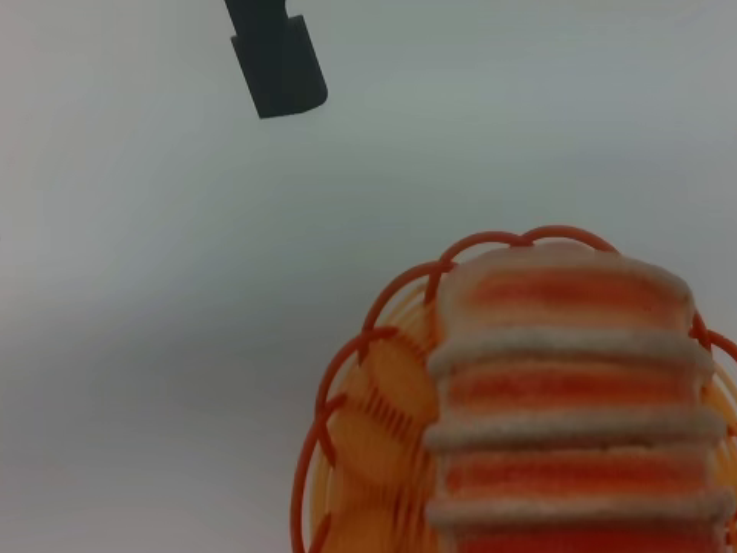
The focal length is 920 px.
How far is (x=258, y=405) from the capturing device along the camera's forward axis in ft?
0.975

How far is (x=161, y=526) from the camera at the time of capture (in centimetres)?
27.8

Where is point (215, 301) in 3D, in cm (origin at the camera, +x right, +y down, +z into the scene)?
(-5.1, 0.8, 31.3)

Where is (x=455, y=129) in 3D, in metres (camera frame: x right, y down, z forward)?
(0.033, -0.056, 0.352)

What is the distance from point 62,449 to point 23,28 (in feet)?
0.560

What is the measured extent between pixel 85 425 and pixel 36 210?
0.267 feet

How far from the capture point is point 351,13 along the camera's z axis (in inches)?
14.80

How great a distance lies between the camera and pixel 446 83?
36.3 cm

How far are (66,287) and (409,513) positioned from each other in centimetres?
13.7

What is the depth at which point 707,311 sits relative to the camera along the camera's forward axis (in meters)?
0.323

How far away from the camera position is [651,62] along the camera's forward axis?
0.374 meters

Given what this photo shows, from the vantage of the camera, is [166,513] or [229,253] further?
[229,253]

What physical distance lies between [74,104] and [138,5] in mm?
53

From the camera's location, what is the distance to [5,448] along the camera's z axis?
28.6 centimetres

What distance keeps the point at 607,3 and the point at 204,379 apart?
22.9cm

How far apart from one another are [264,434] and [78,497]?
0.057m

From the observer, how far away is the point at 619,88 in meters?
0.367

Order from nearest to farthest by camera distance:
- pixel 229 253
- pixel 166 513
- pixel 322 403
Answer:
pixel 322 403 → pixel 166 513 → pixel 229 253

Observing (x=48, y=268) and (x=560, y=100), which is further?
(x=560, y=100)

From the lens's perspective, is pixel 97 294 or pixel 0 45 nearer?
pixel 97 294

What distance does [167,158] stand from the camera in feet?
1.110

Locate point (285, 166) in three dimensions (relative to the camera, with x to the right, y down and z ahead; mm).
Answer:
(-30, -40, 340)

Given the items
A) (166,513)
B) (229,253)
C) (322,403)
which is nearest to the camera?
(322,403)
